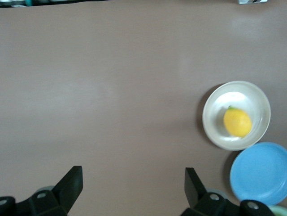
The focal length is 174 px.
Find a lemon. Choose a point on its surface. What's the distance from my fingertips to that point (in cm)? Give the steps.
Where the fingertips would meet: at (133, 175), depth ≈ 16.4 cm
Lemon: at (237, 122), depth ≈ 45.9 cm
Forward = object depth − fingertip depth = 45.9 − 16.4 = 29.5 cm
Right of the fingertips ≈ 25.6 cm
Down from the fingertips ≈ -2.9 cm
Straight-line distance = √(forward² + right² + down²) = √(29.5² + 25.6² + (-2.9)²) = 39.2 cm
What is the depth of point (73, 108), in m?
0.503
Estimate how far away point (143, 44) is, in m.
0.496
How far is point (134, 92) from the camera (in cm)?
50.5
